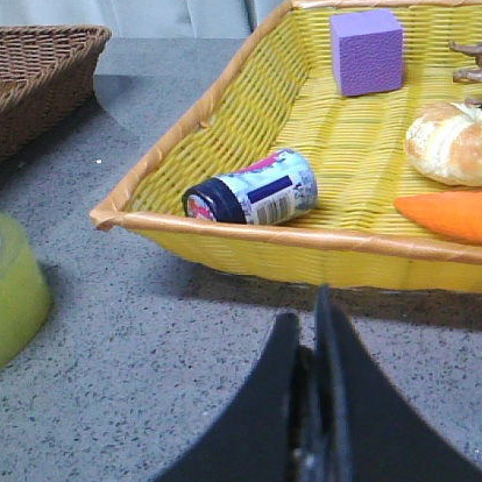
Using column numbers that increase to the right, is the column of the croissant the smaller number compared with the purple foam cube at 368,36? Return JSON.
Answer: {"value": "no"}
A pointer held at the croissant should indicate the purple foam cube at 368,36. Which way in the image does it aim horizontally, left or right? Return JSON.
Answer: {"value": "left"}
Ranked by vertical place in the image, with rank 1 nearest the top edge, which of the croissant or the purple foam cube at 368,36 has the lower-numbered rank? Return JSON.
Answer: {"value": "the purple foam cube"}
